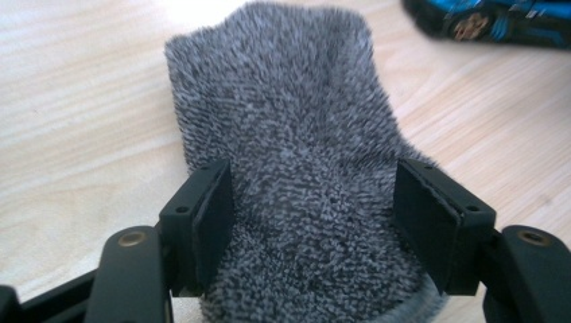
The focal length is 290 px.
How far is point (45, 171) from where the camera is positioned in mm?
122

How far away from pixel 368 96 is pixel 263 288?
0.265 feet

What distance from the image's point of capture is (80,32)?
0.156 metres

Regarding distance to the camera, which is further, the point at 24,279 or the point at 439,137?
the point at 439,137

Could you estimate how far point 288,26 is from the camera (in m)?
0.118

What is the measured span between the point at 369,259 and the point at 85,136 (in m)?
0.130

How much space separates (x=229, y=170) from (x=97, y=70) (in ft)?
0.346

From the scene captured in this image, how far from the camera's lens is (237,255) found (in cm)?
8.5

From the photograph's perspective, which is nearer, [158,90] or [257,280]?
[257,280]

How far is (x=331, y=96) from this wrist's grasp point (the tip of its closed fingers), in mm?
34

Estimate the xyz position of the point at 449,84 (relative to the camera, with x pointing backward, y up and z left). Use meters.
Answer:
(-0.165, 0.044, -0.093)

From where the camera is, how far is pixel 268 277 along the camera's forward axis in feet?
0.271

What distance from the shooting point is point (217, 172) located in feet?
0.283

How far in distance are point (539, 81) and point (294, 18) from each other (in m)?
0.158

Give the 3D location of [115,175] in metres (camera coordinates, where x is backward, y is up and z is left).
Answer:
(-0.125, -0.006, 0.073)

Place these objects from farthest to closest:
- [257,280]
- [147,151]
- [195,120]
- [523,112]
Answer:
[523,112], [147,151], [195,120], [257,280]

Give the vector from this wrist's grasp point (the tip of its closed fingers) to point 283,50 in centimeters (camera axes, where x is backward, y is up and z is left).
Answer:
(-0.1, 5.1, 1.0)

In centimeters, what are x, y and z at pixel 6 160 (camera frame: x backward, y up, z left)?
(-12.3, 0.0, 11.8)

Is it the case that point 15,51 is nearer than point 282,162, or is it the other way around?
point 282,162

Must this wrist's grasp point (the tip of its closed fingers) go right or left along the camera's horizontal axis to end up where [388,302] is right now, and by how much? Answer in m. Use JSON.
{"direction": "right", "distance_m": 0.020}

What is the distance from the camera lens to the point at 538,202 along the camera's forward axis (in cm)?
13.8

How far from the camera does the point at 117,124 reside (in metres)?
0.135

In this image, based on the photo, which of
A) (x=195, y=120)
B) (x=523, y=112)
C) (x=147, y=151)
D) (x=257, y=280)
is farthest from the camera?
(x=523, y=112)

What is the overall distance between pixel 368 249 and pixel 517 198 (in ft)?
0.322

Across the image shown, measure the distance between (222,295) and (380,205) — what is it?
0.189ft

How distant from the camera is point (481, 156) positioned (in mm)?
146

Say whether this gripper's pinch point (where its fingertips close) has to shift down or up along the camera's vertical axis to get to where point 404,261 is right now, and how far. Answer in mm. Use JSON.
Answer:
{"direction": "down", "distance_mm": 23}
